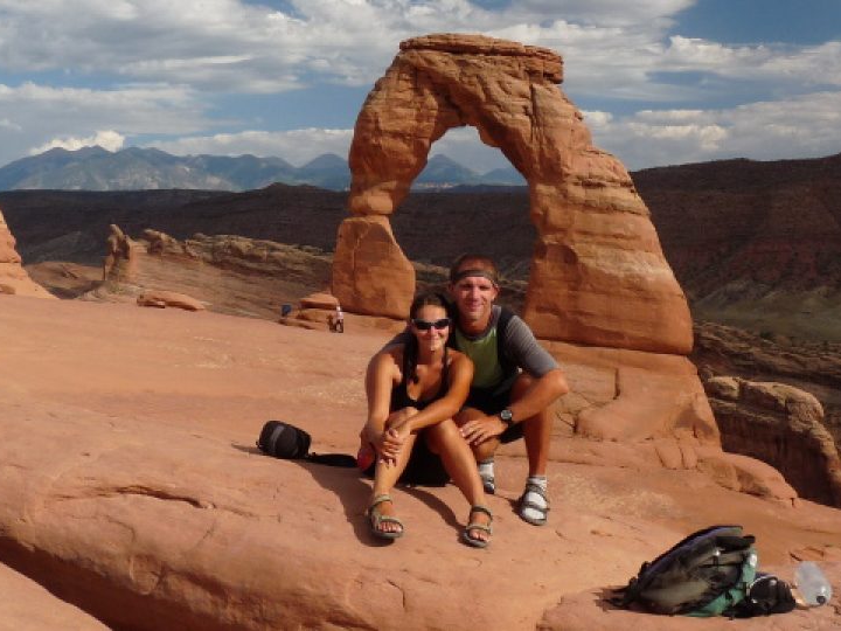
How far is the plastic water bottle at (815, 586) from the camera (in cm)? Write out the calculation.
Opposite edges: (812, 561), (812, 606)
Real span ~ 23.6 cm
Span in the image = 606 - 561 = 45 px
Focal length ~ 860 px
Distance = focal length * real span / span in the image = 860 * 23.6 / 45 = 451.0 cm
